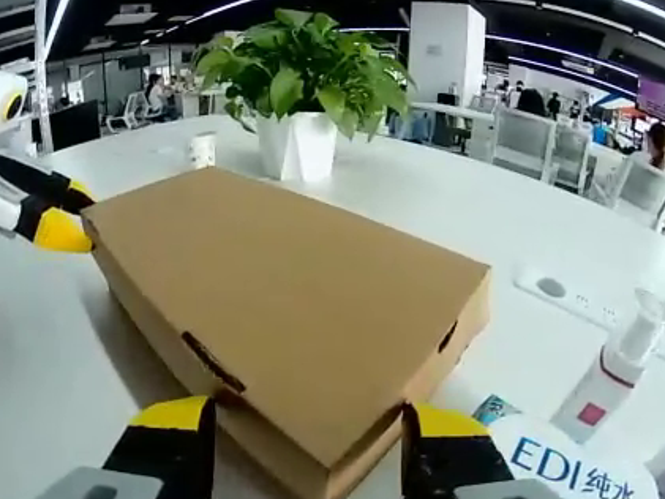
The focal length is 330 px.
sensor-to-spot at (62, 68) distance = 158 in
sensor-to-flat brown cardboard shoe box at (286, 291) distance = 6 in
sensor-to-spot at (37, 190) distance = 8 in
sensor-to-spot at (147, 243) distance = 7 in
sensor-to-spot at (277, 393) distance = 4 in
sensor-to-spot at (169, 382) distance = 8 in
